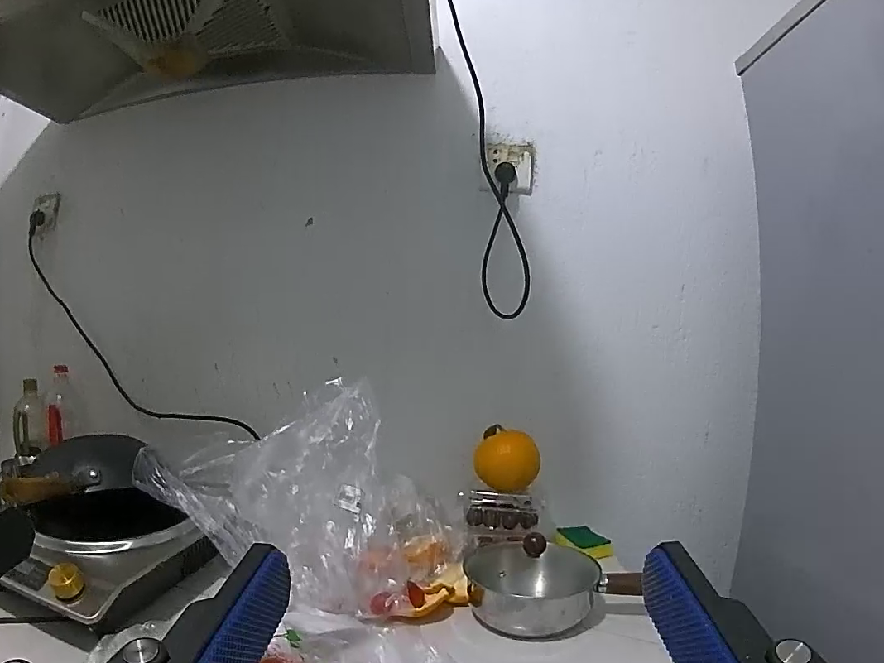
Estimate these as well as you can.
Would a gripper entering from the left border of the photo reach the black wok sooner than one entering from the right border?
yes
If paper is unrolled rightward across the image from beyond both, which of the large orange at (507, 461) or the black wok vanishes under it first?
the black wok
